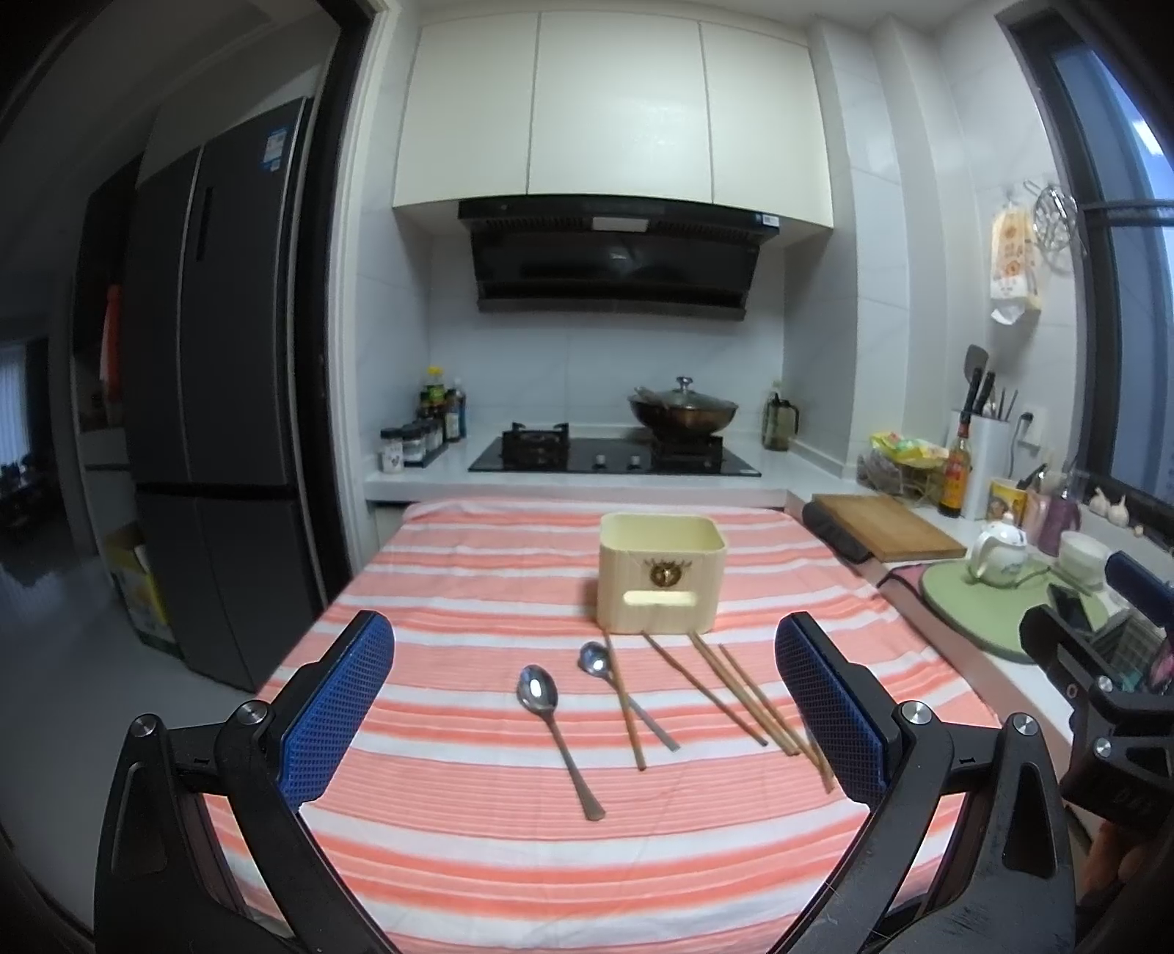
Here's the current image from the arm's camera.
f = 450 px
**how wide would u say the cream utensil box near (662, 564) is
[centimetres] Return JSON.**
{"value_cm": 15.4}

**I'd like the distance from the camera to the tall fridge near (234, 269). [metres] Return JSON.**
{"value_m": 0.791}

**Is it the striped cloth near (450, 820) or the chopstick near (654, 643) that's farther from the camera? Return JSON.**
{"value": "chopstick"}

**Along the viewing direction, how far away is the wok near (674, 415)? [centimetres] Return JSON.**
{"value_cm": 115.4}

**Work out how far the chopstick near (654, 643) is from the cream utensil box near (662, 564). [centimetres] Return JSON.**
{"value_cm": 10.5}

